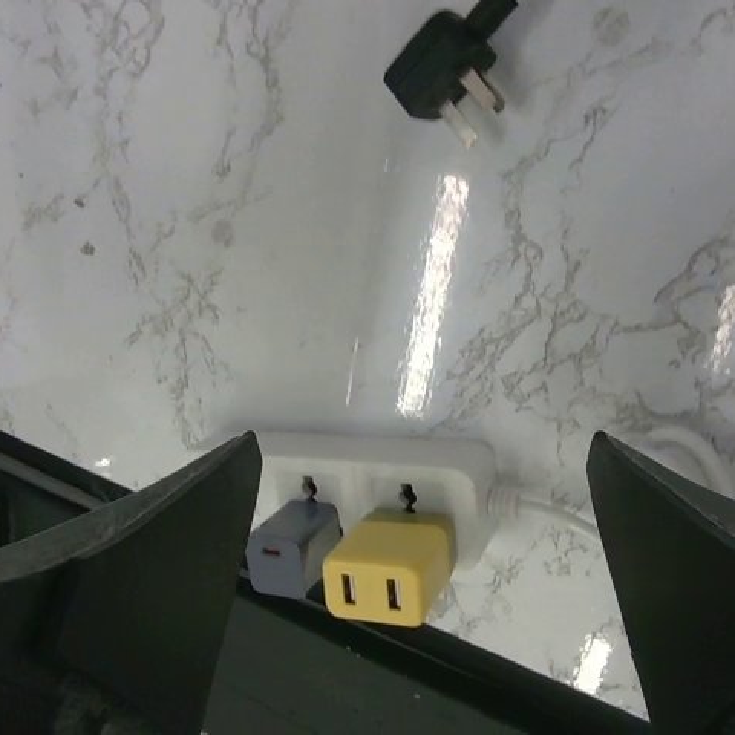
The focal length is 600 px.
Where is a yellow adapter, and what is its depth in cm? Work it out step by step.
Pixel: (389, 567)
Edges: (323, 564), (450, 571)
Size in the image = √((450 - 323)² + (571 - 564)²) = 127 px
True size ≈ 5.0 cm
Distance from the camera = focal length · true size / size in the image = 600 · 5.0 / 127 = 23.6 cm
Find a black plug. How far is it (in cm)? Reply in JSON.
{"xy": [447, 57], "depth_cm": 20.6}
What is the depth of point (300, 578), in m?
0.247
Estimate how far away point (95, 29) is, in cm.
29.4
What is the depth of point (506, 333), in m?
0.257
